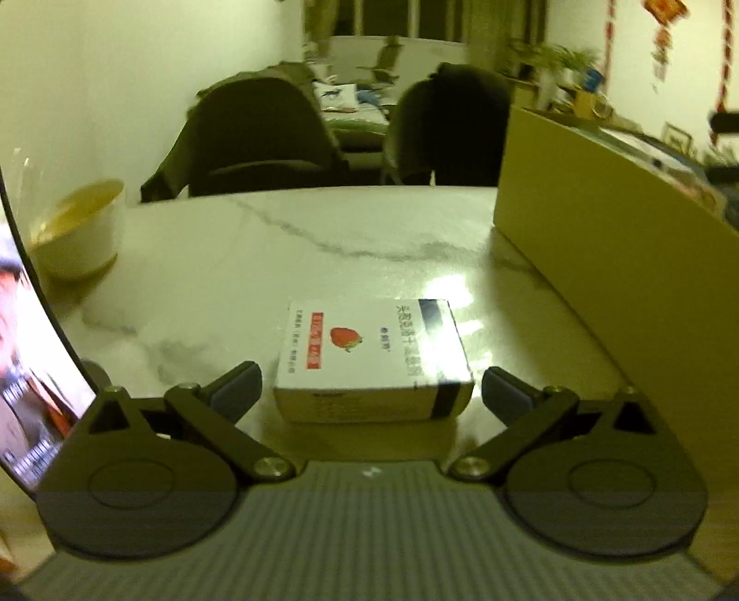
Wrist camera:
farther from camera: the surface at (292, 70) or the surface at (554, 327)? surface at (292, 70)
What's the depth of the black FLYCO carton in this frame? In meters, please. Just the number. Not in the image
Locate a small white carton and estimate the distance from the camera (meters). (372, 358), 0.139 m
